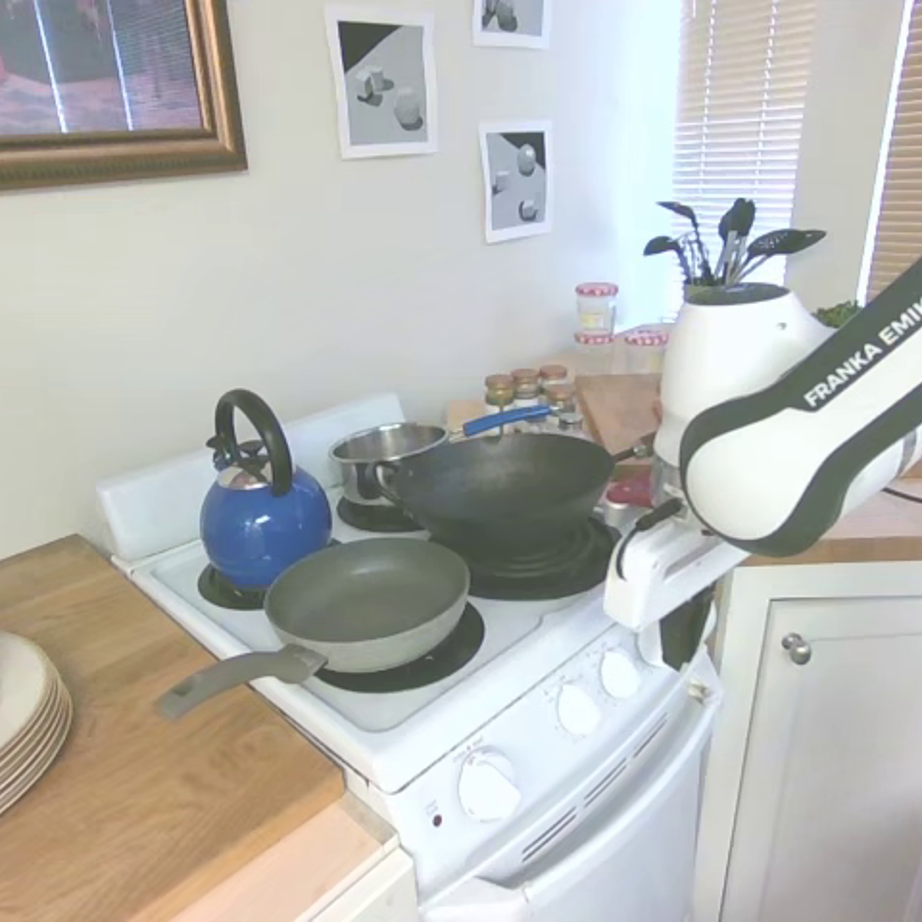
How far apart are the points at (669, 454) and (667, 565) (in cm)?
8.7
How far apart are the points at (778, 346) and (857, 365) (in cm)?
13.0
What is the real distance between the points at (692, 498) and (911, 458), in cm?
14.0
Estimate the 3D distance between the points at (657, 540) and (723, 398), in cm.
11.7
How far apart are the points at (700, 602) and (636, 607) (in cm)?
11.1
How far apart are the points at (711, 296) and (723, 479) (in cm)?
15.6
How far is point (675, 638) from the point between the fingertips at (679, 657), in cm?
3.6
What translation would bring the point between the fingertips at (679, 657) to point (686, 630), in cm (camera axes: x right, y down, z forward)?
-0.7, -3.3, -3.7
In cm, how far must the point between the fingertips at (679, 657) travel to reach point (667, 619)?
5.5
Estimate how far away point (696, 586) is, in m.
0.623
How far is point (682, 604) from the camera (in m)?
0.637
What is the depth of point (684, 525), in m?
0.589
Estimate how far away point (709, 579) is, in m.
0.633
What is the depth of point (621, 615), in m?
0.592
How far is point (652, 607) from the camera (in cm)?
59.0
